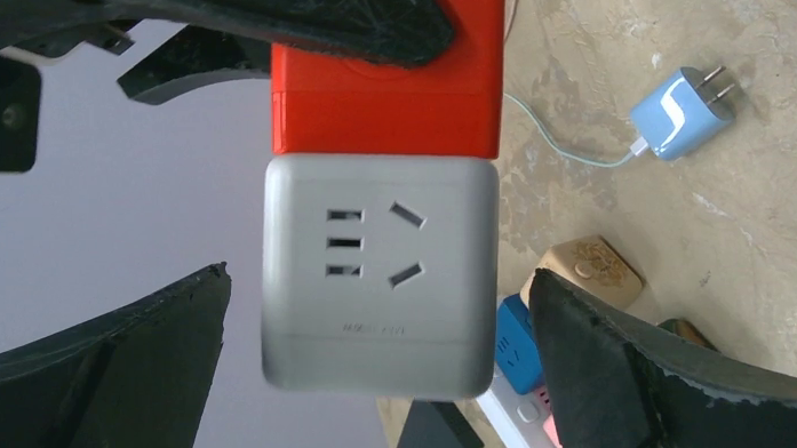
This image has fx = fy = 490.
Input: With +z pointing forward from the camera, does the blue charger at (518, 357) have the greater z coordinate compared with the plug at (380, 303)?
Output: yes
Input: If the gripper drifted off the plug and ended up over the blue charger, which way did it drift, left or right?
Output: right
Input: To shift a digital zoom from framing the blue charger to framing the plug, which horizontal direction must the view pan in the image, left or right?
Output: left
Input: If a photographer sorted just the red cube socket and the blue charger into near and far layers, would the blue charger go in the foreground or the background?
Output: the background
